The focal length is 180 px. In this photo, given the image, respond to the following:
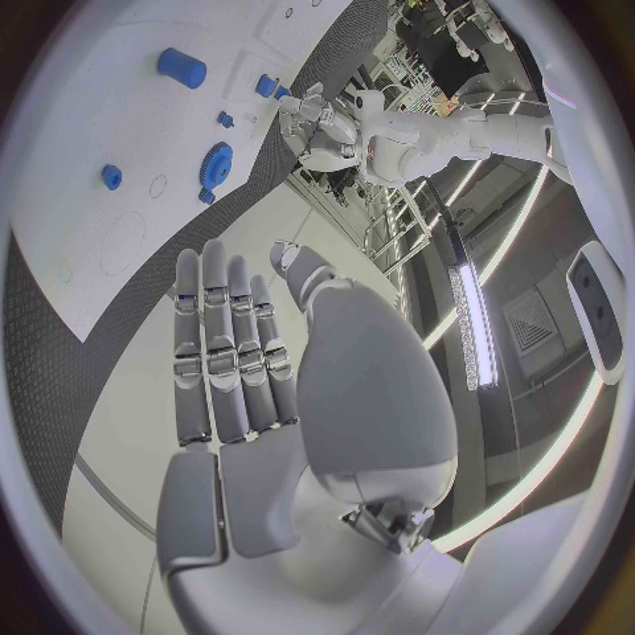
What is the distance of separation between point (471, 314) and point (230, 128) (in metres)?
0.80

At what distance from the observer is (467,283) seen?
52.0 centimetres

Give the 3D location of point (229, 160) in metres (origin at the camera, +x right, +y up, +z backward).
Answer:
(-0.128, 0.197, -0.222)

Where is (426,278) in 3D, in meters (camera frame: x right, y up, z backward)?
(1.862, 0.505, -2.516)

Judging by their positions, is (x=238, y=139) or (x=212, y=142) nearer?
(x=212, y=142)

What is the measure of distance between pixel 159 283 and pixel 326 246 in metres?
1.19

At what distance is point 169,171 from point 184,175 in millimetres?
32

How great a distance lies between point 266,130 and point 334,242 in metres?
1.09

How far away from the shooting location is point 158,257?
22.9cm

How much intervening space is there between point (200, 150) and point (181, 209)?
84 millimetres

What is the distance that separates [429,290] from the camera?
7.938ft

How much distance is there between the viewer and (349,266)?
135.0 cm

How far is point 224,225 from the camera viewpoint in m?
0.46

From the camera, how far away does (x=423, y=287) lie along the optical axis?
8.264 ft

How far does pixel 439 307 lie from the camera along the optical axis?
2.19 metres

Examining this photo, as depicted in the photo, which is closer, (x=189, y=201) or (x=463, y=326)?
(x=189, y=201)

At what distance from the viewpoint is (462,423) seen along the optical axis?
1581 mm

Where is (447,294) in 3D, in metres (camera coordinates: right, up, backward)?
(1.943, 0.264, -2.106)

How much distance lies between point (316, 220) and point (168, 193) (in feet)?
4.10

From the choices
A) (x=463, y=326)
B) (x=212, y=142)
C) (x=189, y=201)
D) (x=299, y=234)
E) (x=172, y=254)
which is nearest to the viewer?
(x=212, y=142)

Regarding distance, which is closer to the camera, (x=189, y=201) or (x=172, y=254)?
(x=189, y=201)

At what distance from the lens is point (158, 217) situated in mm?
171

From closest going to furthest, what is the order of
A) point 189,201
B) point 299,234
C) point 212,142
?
1. point 212,142
2. point 189,201
3. point 299,234
